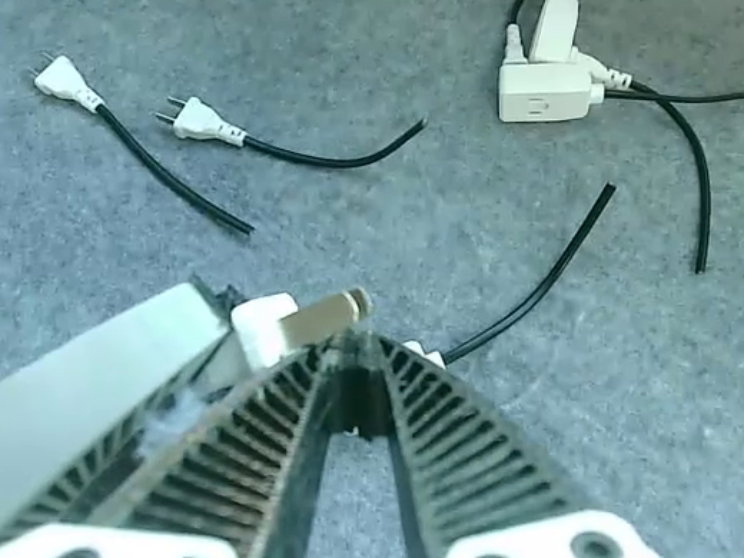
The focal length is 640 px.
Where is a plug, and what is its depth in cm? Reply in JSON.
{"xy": [196, 120], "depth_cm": 36.7}
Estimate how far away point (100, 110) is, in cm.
37.8
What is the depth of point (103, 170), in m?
0.369
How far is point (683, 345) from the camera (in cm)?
32.4
